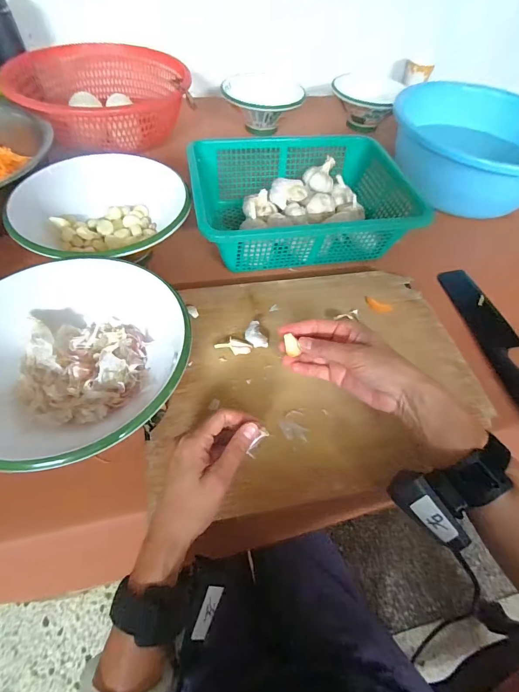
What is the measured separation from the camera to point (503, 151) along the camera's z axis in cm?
62.4

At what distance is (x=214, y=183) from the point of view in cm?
59.8

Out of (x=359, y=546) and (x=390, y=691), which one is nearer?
(x=390, y=691)

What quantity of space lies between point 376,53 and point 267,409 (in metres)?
1.441

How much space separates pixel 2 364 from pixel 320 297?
39.1 centimetres

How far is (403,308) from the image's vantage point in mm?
477

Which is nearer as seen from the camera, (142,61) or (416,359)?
(416,359)

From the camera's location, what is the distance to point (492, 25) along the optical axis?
1087mm

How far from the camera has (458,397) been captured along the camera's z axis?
407 mm

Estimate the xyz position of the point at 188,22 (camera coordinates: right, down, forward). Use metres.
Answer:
(-0.259, -1.173, 1.240)

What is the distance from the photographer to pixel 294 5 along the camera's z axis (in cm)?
119.7

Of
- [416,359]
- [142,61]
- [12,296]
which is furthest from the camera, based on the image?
[142,61]

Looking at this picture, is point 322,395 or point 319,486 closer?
point 319,486

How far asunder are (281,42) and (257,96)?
19.0 cm

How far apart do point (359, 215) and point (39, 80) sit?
0.703 m

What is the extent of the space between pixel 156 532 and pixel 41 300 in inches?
11.69

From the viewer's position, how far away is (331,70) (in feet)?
4.226

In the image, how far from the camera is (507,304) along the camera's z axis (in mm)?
939

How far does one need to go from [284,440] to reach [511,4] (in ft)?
5.013

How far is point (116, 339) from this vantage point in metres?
0.408

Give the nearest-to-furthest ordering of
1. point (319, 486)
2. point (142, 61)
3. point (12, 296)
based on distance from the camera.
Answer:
point (319, 486) < point (12, 296) < point (142, 61)

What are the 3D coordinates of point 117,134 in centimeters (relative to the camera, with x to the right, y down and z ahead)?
(-28.4, -42.4, 68.5)

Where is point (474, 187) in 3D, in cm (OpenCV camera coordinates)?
(42.5, -31.2, 67.3)
